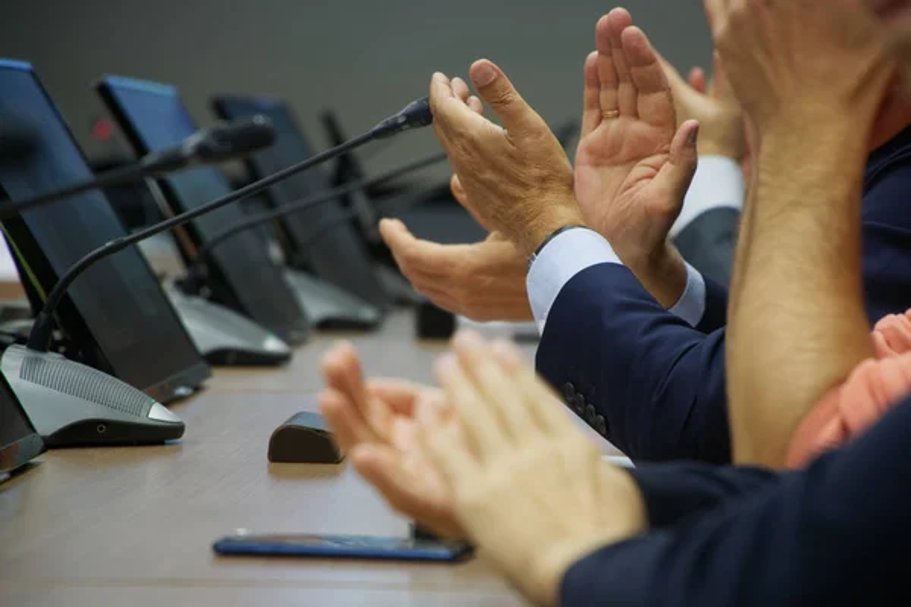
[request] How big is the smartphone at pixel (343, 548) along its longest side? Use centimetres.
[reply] 15
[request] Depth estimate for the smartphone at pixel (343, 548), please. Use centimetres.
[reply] 116
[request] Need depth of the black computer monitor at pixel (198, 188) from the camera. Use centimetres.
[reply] 225
